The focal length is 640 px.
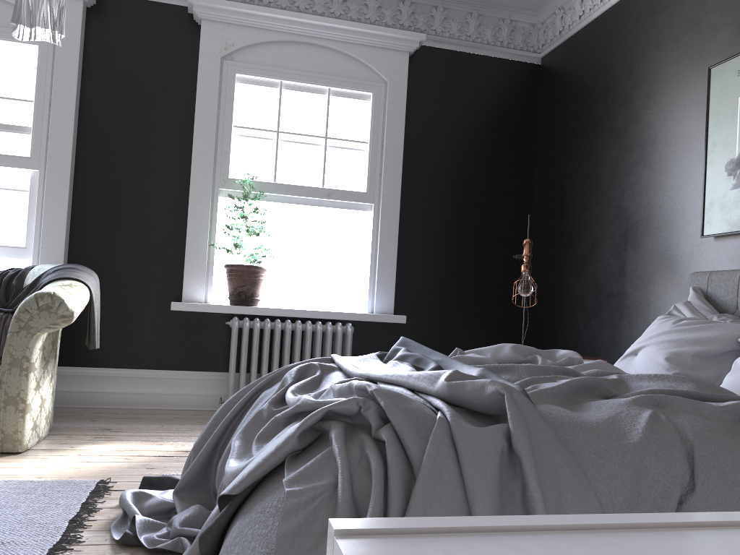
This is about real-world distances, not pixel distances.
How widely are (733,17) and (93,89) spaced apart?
4.75m

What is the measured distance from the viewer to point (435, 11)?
6.00 m

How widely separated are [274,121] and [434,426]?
449 centimetres

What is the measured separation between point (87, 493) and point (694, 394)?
2.66 meters

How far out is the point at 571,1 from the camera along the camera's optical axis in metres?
5.72

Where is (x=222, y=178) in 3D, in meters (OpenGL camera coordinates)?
(-1.26, 0.95, -5.48)

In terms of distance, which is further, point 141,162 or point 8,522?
point 141,162

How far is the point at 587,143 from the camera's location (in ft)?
17.8

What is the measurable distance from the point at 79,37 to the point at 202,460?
159 inches

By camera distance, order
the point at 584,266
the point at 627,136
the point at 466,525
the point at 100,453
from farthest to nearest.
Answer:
the point at 584,266 → the point at 627,136 → the point at 100,453 → the point at 466,525

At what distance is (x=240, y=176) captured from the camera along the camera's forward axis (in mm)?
5537

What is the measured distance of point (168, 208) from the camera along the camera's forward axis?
5.47 m

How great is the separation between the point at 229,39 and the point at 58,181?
185 cm

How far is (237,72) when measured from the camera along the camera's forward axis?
5.52 m

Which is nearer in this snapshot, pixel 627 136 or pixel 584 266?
pixel 627 136

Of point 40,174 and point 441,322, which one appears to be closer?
point 40,174

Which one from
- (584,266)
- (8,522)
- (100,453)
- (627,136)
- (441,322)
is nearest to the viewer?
(8,522)

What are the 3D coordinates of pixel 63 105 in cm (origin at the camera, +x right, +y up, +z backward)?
(-247, 149, -517)

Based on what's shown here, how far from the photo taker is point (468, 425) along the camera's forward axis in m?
1.65

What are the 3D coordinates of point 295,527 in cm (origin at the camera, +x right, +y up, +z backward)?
(-17, -56, -151)

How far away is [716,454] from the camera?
1.89 m

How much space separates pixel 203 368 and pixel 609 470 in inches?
170

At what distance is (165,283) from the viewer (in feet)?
17.9
